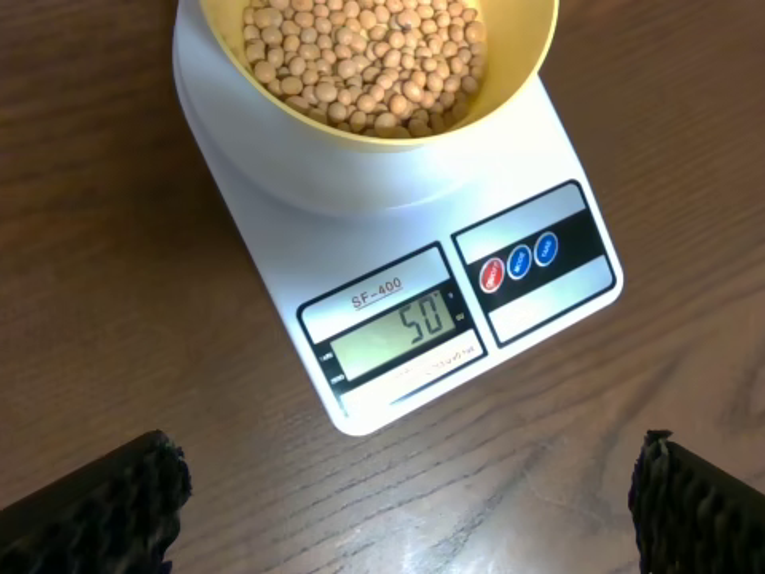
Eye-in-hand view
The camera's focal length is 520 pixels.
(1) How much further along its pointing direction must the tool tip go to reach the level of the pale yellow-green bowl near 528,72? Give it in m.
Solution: Approximately 0.12 m
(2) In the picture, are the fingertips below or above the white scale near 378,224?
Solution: Below
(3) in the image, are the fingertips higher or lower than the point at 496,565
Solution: Higher
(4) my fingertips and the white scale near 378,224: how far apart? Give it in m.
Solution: Approximately 0.14 m
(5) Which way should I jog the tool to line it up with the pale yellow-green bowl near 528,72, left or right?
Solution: Right
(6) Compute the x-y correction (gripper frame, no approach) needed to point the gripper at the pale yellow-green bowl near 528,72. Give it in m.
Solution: Right by 0.04 m, up by 0.06 m
